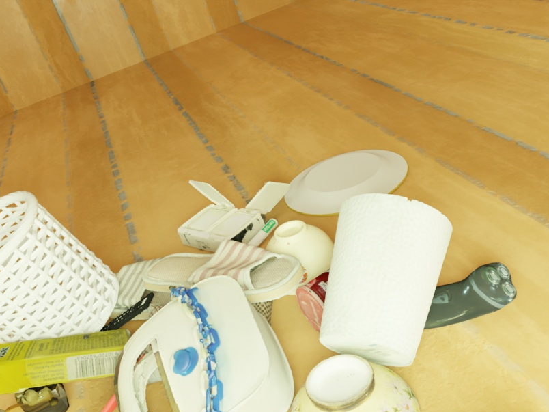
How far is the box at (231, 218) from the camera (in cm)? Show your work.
Edge pixels: (189, 183), (289, 184)
Real span ≈ 17.4 cm
Apparent span = sqrt((289 - 189)^2 + (184 - 183)^2) = 100 px
Focal length ≈ 630 px
Depth = focal length * real span / apparent span = 630 * 17.4 / 100 = 109.6 cm
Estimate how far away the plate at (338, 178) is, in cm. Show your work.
Edge pixels: (287, 204), (404, 158)
Real span ≈ 22.6 cm
Apparent span = sqrt((404 - 287)^2 + (204 - 158)^2) = 126 px
Depth = focal length * real span / apparent span = 630 * 22.6 / 126 = 113.0 cm
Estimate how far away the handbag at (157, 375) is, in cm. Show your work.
Edge pixels: (151, 374), (272, 307)
Real span ≈ 18.3 cm
Apparent span = sqrt((272 - 151)^2 + (374 - 307)^2) = 138 px
Depth = focal length * real span / apparent span = 630 * 18.3 / 138 = 83.5 cm
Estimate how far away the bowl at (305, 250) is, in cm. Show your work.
Edge pixels: (279, 224), (326, 272)
Real span ≈ 9.7 cm
Apparent span = sqrt((326 - 279)^2 + (272 - 224)^2) = 67 px
Depth = focal length * real span / apparent span = 630 * 9.7 / 67 = 91.2 cm
